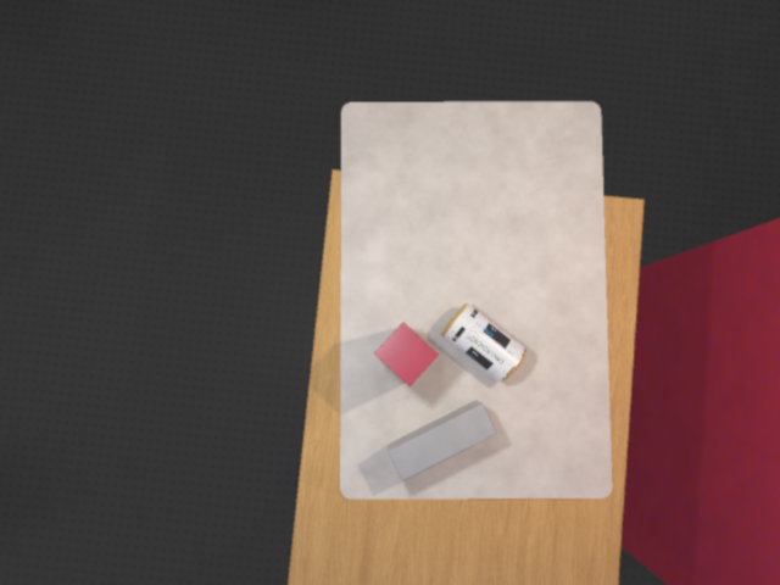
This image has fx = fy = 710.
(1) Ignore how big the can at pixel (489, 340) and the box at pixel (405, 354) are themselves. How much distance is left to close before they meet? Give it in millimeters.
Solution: 29 millimetres
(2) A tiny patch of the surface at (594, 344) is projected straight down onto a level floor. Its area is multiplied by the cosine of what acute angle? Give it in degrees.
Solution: 0°
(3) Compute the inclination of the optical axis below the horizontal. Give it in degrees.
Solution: 85°
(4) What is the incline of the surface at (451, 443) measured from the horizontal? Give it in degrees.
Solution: 0°
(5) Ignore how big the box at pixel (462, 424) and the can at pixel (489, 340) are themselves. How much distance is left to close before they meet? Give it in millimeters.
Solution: 43 millimetres
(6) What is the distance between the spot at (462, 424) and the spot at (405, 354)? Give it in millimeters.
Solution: 159 millimetres
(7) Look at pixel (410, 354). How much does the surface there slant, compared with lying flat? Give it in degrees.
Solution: 0°
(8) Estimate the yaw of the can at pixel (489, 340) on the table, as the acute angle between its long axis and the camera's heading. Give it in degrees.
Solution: 52°
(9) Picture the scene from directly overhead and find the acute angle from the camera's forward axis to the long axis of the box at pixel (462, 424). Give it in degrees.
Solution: 64°
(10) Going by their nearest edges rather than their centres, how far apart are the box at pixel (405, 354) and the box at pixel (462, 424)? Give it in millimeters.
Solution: 73 millimetres
